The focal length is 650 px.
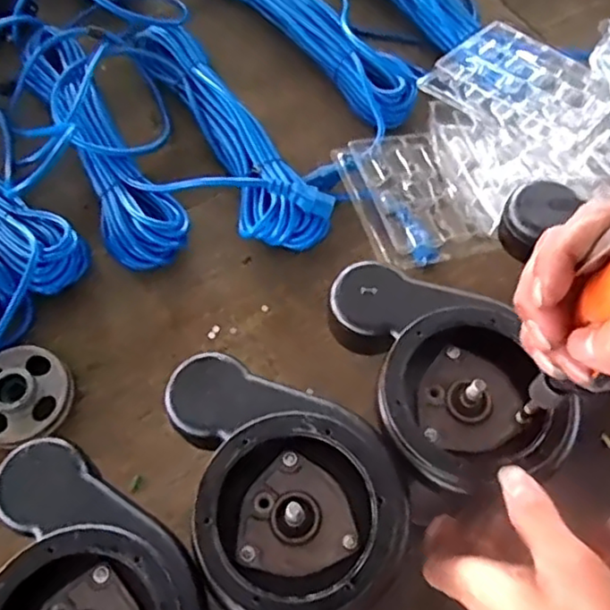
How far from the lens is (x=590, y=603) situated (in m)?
0.29

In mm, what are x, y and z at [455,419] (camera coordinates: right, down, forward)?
(91, 69, 393)

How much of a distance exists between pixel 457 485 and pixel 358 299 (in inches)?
5.01

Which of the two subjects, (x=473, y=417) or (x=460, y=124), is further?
(x=460, y=124)

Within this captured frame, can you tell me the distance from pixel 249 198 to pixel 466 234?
213 millimetres

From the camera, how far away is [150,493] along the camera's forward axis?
21.50 inches

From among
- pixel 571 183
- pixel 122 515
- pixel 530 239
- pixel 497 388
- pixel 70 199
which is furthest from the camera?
pixel 70 199

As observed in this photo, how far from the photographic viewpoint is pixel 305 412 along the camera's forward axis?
376mm

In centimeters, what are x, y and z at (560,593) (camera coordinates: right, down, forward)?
(11.5, 13.0, 29.2)

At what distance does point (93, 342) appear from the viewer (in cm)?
61.6

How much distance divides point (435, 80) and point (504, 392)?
0.36m

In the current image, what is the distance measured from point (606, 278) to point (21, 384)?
1.601 ft

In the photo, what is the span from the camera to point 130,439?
577 mm

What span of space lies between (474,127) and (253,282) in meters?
0.26

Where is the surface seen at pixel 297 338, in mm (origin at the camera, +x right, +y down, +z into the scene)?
(-7, 32, 610)

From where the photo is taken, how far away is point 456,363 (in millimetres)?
410

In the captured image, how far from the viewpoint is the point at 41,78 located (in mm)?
748

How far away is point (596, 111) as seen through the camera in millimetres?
646

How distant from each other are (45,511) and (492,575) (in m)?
0.24

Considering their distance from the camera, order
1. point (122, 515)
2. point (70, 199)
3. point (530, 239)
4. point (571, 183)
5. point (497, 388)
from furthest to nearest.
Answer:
point (70, 199)
point (571, 183)
point (530, 239)
point (497, 388)
point (122, 515)

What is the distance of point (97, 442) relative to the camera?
22.58 inches

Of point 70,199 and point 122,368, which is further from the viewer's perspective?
point 70,199

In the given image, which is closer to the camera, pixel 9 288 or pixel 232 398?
pixel 232 398
